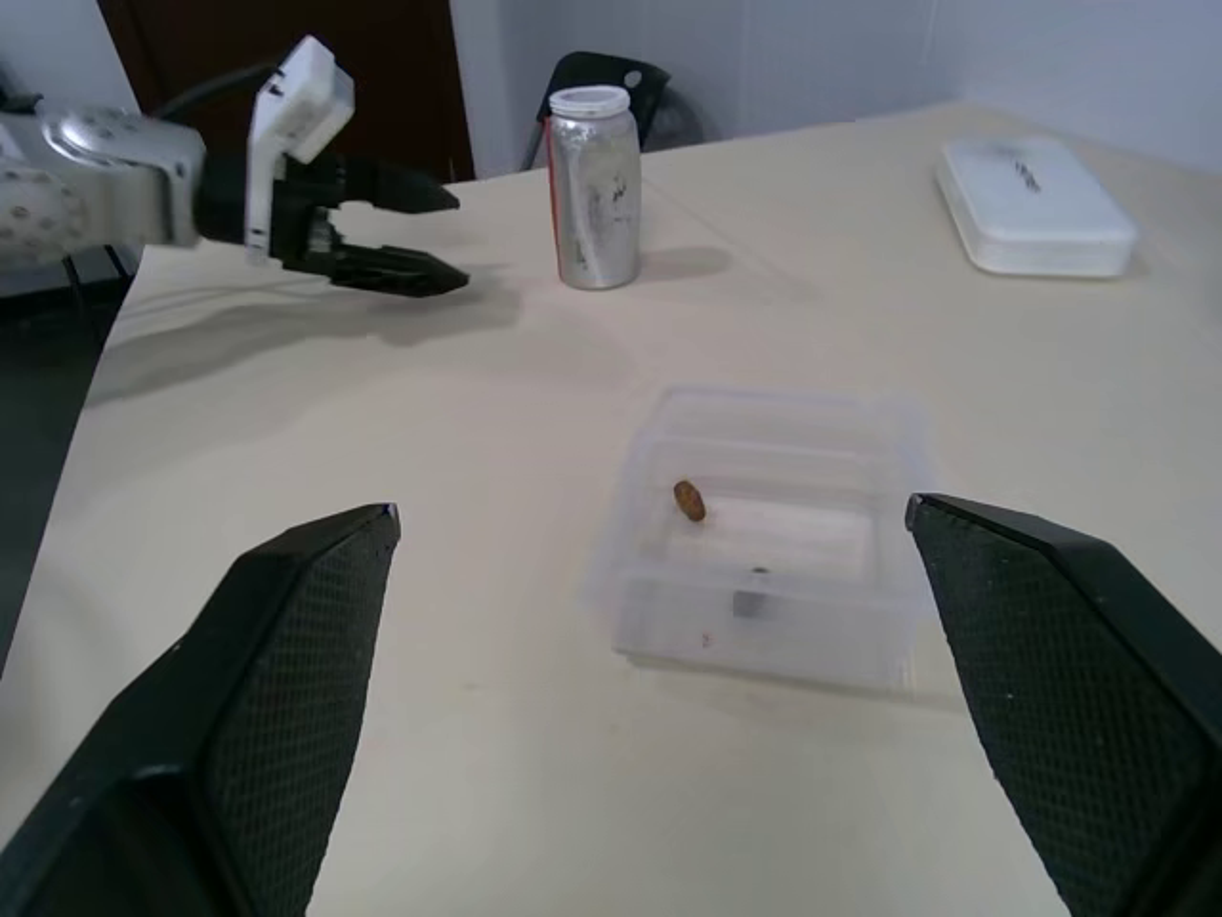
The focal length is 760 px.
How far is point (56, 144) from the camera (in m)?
0.348
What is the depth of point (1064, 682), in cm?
7.1
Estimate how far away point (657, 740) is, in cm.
22.4
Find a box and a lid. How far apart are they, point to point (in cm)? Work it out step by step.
Box: pixel (795, 581), depth ≈ 27.0 cm
Lid: pixel (587, 100), depth ≈ 42.9 cm
Offset across the image ≈ 25.8 cm
Depth offset = 42.9 − 27.0 = 15.9 cm
Distance = √(offset across the image² + depth offset²) = √(25.8² + 15.9²) = 30.3 cm
